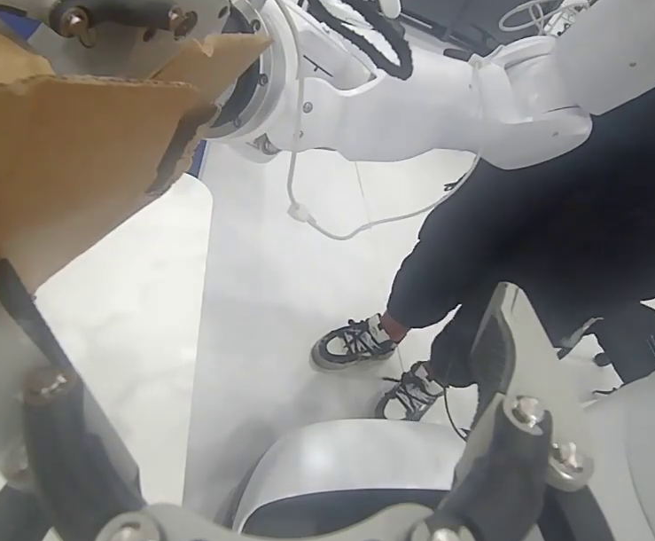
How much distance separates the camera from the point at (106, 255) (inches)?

Around 17.1 in

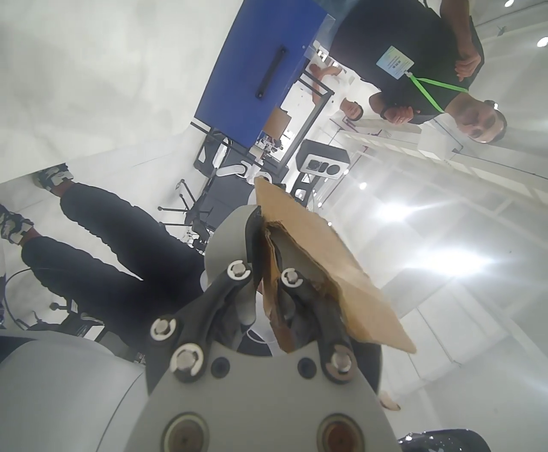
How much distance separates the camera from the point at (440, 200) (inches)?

Around 191.6 in

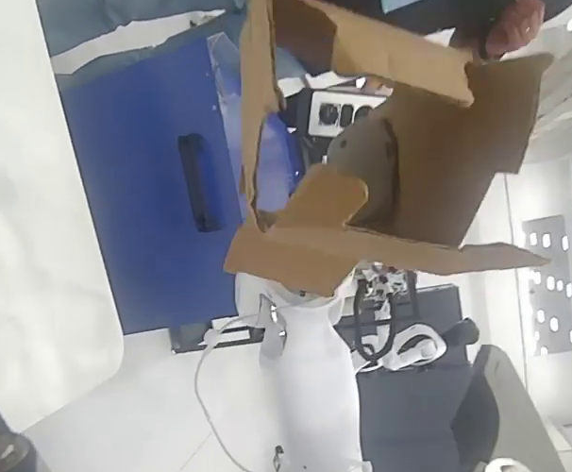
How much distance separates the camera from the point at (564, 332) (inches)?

Around 255.3 in

